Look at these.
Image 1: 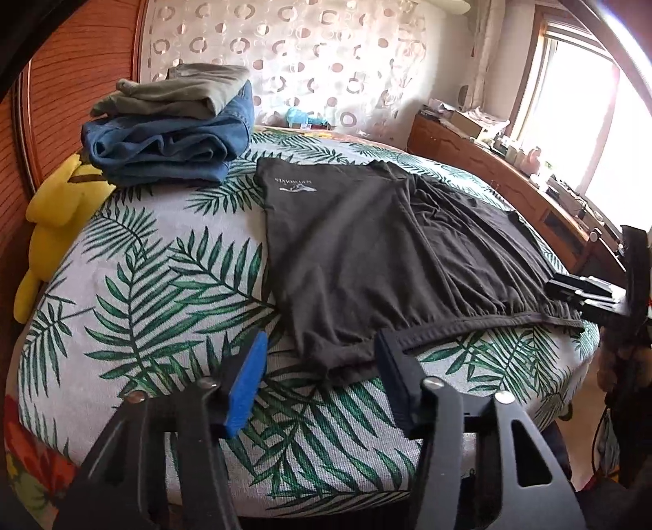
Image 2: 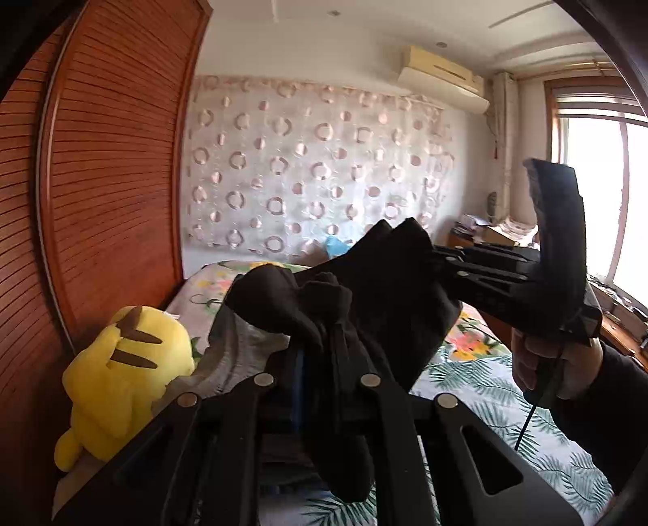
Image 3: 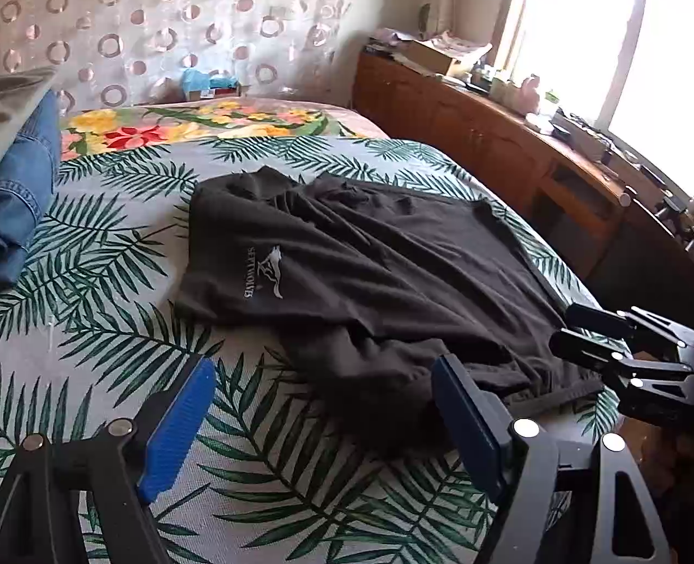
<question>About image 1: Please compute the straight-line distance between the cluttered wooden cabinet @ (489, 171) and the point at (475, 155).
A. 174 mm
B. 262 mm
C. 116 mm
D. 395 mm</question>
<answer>A</answer>
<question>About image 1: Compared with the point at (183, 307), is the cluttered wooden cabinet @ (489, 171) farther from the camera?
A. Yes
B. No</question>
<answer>A</answer>
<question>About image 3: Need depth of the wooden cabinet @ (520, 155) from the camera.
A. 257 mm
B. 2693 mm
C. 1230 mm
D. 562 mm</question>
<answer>C</answer>
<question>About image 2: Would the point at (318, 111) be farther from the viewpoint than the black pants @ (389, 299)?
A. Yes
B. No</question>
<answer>A</answer>
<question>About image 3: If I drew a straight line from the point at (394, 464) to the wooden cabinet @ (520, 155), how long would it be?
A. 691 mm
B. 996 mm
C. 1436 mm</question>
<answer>C</answer>
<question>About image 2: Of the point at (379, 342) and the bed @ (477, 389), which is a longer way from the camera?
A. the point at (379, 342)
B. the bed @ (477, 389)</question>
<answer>B</answer>
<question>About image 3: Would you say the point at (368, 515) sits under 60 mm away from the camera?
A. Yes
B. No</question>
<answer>B</answer>
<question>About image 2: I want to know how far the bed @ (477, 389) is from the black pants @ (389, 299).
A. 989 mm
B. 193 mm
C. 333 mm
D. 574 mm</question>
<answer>C</answer>
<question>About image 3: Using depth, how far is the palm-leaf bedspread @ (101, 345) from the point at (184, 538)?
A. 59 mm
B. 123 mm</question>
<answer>B</answer>
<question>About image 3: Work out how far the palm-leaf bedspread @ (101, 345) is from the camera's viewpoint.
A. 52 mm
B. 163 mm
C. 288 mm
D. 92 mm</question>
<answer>B</answer>
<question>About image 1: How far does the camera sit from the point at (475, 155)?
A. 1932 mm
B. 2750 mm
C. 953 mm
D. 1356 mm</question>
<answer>D</answer>
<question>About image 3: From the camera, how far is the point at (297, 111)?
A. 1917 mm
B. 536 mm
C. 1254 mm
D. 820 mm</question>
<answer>C</answer>
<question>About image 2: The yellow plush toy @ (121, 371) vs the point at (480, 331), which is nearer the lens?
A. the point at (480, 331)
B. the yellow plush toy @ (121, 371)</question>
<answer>B</answer>
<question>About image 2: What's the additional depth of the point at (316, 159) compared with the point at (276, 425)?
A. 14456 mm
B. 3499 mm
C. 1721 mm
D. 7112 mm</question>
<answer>C</answer>
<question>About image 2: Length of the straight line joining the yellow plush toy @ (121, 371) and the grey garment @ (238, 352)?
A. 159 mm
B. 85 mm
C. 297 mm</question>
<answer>C</answer>
